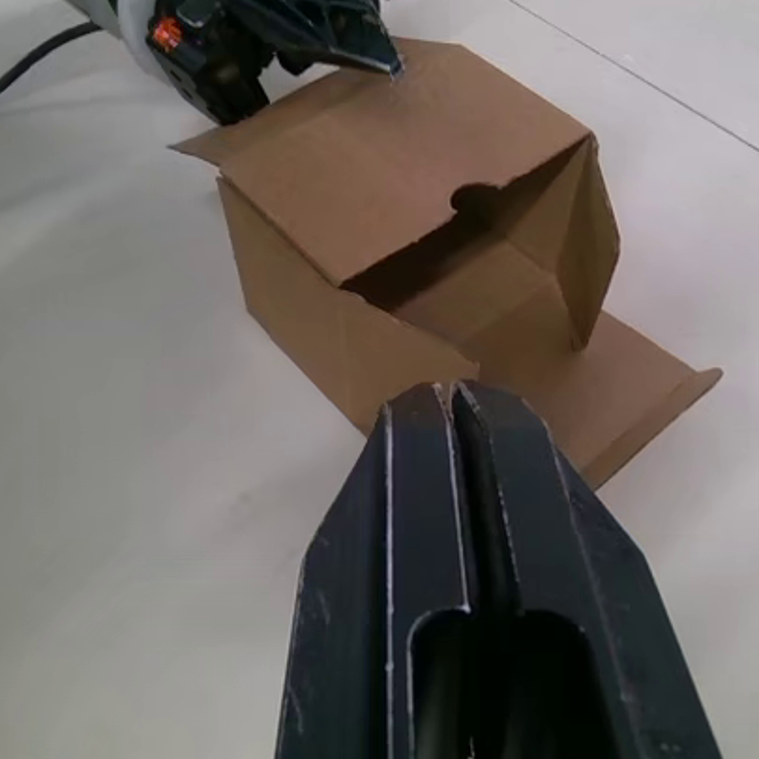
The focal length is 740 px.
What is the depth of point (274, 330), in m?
0.264
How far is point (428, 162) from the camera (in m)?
0.220
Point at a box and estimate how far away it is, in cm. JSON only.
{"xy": [420, 220], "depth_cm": 20.6}
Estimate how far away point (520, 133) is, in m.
0.225
